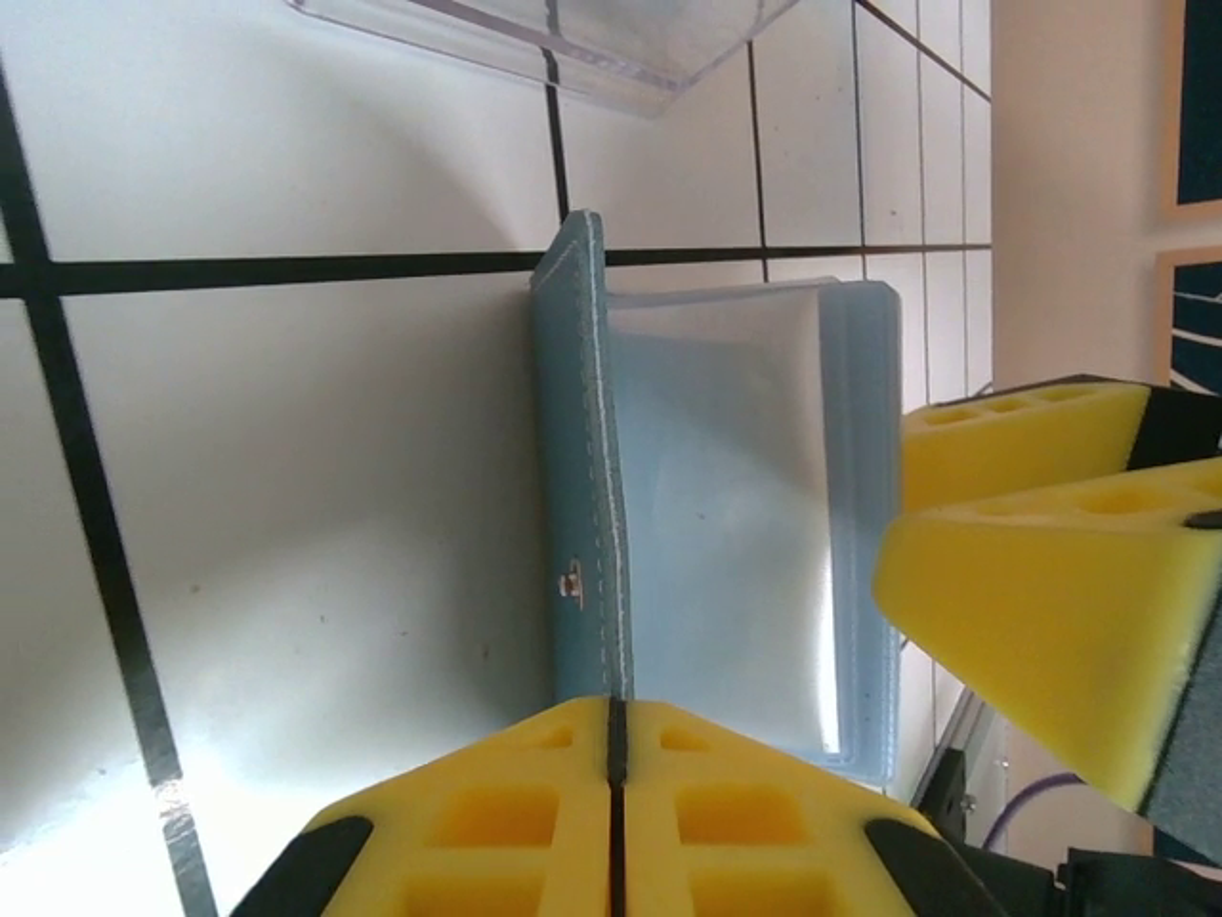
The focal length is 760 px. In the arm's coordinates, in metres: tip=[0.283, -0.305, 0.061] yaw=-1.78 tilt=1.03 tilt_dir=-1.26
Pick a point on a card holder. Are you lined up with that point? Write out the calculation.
Card holder: at (726, 480)
Spot straight below the gripper: (356, 667)
Gap right in the picture ≈ 0.047 m
Gap up in the picture ≈ 0.029 m
Picture right, in the arm's axes = (cos(yaw), sin(yaw)) = (cos(-1.78), sin(-1.78)) = (-0.208, -0.978)
Picture up, in the arm's axes = (-sin(yaw), cos(yaw)) = (0.978, -0.208)
Move = gap right × picture right + gap up × picture up = 0.047 × (-0.208, -0.978) + 0.029 × (0.978, -0.208) = (0.019, -0.052) m
Goal = tip + move = (0.283, -0.305) + (0.019, -0.052) = (0.302, -0.357) m
Distance to move = √(0.019² + (-0.052)²) = 0.055 m
Lined up (within 0.02 m)? 0.055 ≥ 0.02, so no
